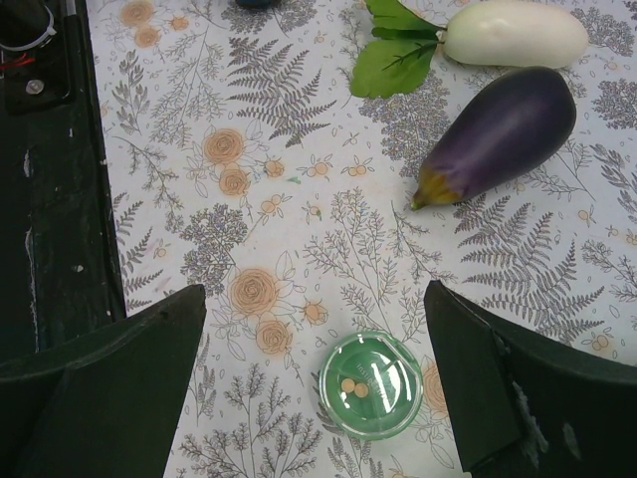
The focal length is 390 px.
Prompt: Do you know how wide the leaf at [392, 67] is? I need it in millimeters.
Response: Approx. 52 mm.

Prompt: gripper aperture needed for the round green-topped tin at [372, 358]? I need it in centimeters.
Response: Approx. 7.3 cm.

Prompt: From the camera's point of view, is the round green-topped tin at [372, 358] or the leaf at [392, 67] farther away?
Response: The leaf.

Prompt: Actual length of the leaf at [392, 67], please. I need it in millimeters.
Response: Approx. 75 mm.

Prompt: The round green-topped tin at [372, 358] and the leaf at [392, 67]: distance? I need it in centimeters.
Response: Approx. 27.8 cm.

